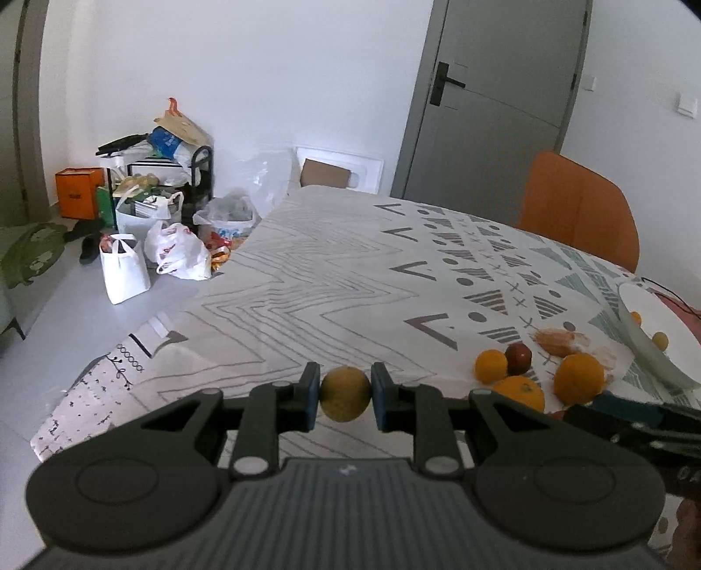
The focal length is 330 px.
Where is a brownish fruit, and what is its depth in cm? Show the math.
Pixel: (344, 393)
Endpoints: (345, 366), (345, 422)
Apparent size = 422 - 366 = 56 px
Physical size: about 2.3 cm
Distance from the camera = focal length * physical size / apparent size = 330 * 2.3 / 56 = 13.6 cm
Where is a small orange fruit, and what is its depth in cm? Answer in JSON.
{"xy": [578, 382], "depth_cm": 20.2}
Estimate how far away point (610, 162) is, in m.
1.046
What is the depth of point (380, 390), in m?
0.111
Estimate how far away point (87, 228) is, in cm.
156.1
